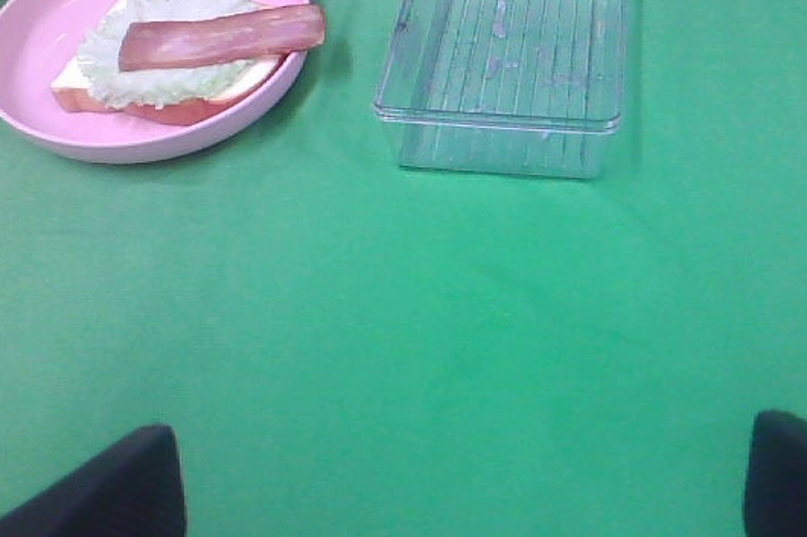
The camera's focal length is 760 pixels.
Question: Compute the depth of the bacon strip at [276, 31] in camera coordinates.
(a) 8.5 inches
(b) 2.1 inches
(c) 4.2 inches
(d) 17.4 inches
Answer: d

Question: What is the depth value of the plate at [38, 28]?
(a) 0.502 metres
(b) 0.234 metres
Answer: a

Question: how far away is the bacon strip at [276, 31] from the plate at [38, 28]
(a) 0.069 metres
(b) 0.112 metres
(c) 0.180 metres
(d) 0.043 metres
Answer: c

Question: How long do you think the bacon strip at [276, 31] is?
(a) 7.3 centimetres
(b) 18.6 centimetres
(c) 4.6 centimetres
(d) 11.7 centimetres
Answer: d

